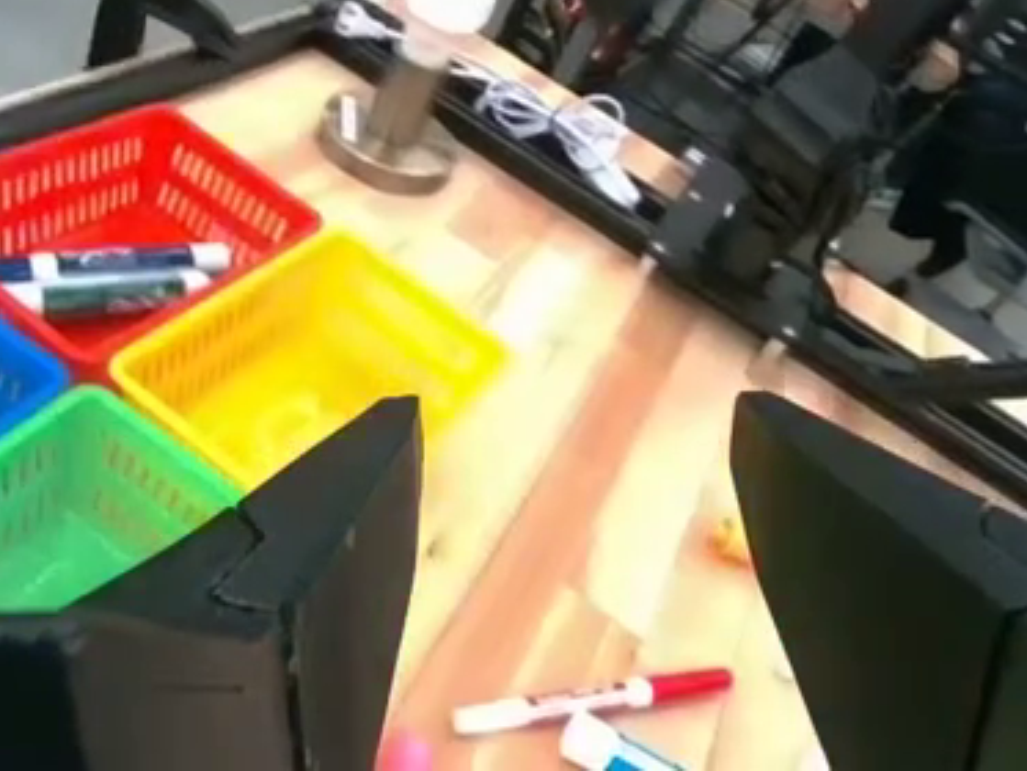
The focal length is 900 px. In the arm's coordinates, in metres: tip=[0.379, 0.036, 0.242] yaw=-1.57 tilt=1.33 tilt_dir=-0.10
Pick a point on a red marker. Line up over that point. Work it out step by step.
Red marker: pixel (642, 692)
Where the gripper would land: below the picture
Error right in the picture: about 0.146 m
Error up in the picture: about 0.129 m
Picture right, in the arm's axes = (cos(yaw), sin(yaw)) = (cos(-1.57), sin(-1.57)) = (0.001, -1.000)
Picture up, in the arm's axes = (-sin(yaw), cos(yaw)) = (1.000, 0.001)
Move = error right * picture right + error up * picture up = 0.146 * (0.001, -1.000) + 0.129 * (1.000, 0.001) = (0.129, -0.146) m
Goal = tip + move = (0.379, 0.036) + (0.129, -0.146) = (0.508, -0.110) m
Distance to move = sqrt(0.129^2 + (-0.146)^2) = 0.195 m
Already lined up (within 0.02 m)? 0.195 >= 0.02, so no
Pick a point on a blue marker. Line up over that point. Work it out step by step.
Blue marker: pixel (48, 265)
Where the gripper would land: below the picture
Error right in the picture: about -0.150 m
Error up in the picture: about 0.255 m
Picture right, in the arm's axes = (cos(yaw), sin(yaw)) = (cos(-1.57), sin(-1.57)) = (0.001, -1.000)
Picture up, in the arm's axes = (-sin(yaw), cos(yaw)) = (1.000, 0.001)
Move = error right * picture right + error up * picture up = -0.150 * (0.001, -1.000) + 0.255 * (1.000, 0.001) = (0.255, 0.150) m
Goal = tip + move = (0.379, 0.036) + (0.255, 0.150) = (0.634, 0.186) m
Distance to move = sqrt(0.255^2 + 0.150^2) = 0.296 m
Already lined up (within 0.02 m)? 0.296 >= 0.02, so no
